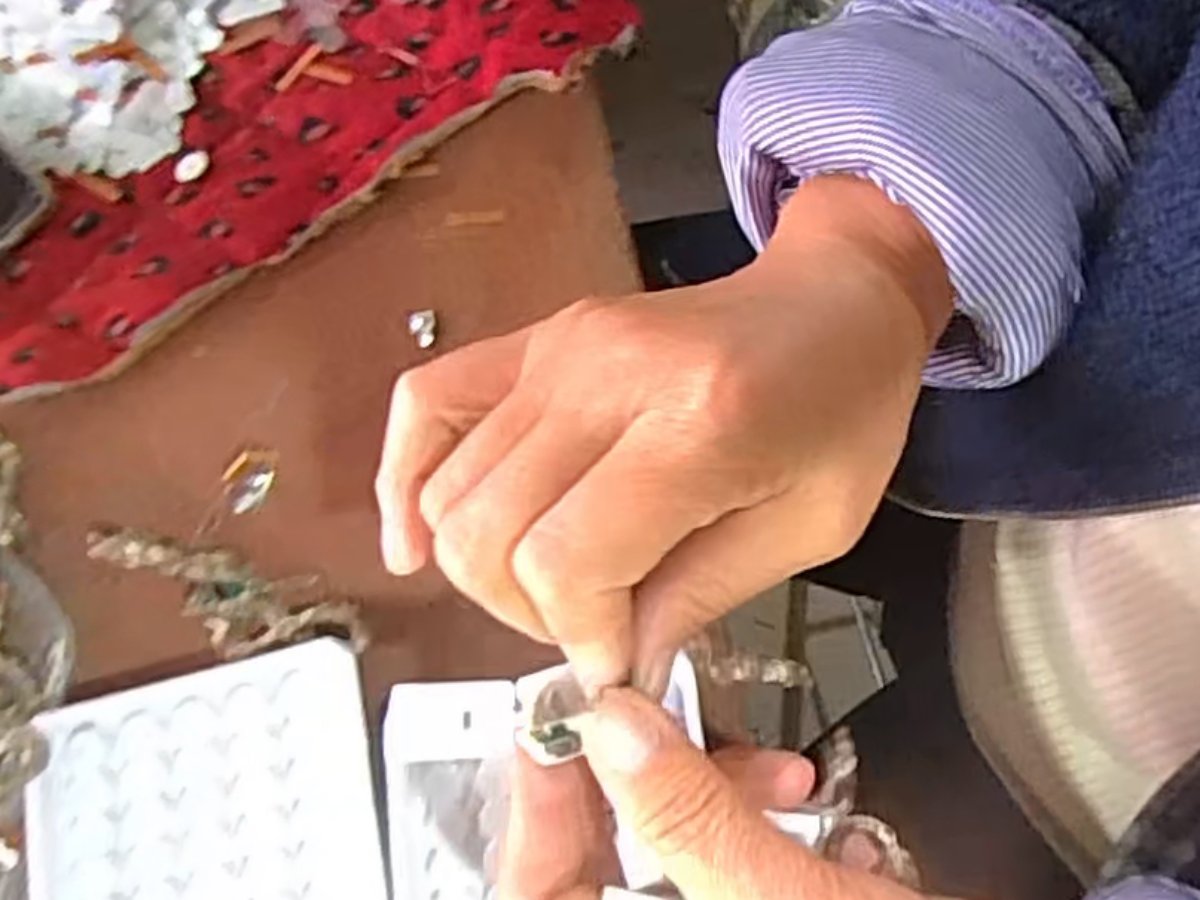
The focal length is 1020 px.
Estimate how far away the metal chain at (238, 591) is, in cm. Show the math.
Edge pixels: (85, 543), (364, 649)
True size ≈ 9.3 cm
Apparent size = √((364 − 85)² + (649 − 543)²) = 298 px
Distance from the camera = focal length × true size / apparent size = 1020 × 9.3 / 298 = 31.8 cm
